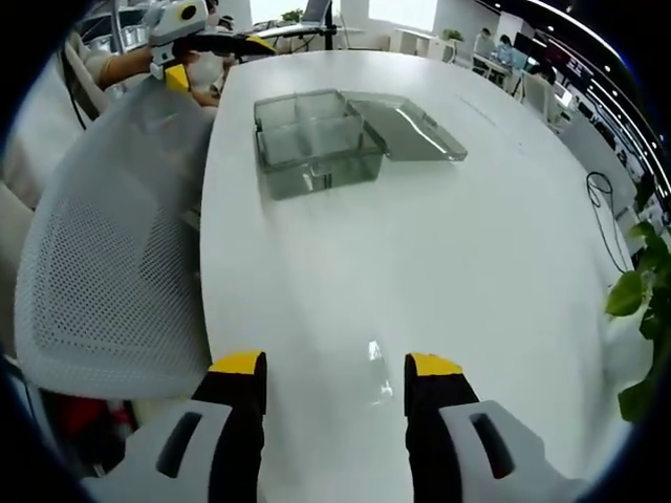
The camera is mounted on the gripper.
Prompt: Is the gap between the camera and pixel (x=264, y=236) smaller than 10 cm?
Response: No

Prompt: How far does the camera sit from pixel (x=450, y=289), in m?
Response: Approximately 0.168 m

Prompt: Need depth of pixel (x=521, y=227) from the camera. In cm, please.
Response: Approximately 20.4 cm

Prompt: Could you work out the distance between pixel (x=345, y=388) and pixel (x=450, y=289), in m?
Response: Approximately 0.115 m

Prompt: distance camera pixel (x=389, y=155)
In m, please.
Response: Approximately 0.189 m

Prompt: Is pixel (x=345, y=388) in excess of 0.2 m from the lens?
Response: No

